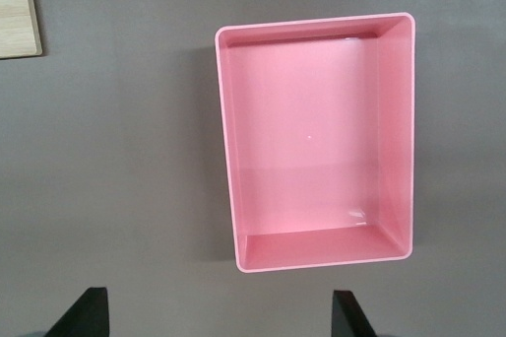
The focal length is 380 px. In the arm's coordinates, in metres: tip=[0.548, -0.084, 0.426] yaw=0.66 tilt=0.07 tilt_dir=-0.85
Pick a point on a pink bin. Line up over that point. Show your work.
Pink bin: pixel (318, 91)
Where the gripper would land: (238, 146)
Error right in the image ≈ 0.120 m
Error up in the image ≈ 0.081 m
Image right, in the arm's axes = (cos(yaw), sin(yaw)) = (cos(0.66), sin(0.66)) = (0.790, 0.613)
Image up, in the arm's axes = (-sin(yaw), cos(yaw)) = (-0.613, 0.790)
Move = error right · image right + error up · image up = 0.120 · (0.790, 0.613) + 0.081 · (-0.613, 0.790) = (0.045, 0.138) m
Goal = tip + move = (0.548, -0.084) + (0.045, 0.138) = (0.593, 0.054) m
Distance to move = √(0.045² + 0.138²) = 0.145 m
Lined up before moving (within 0.02 m)? 0.145 ≥ 0.02, so no
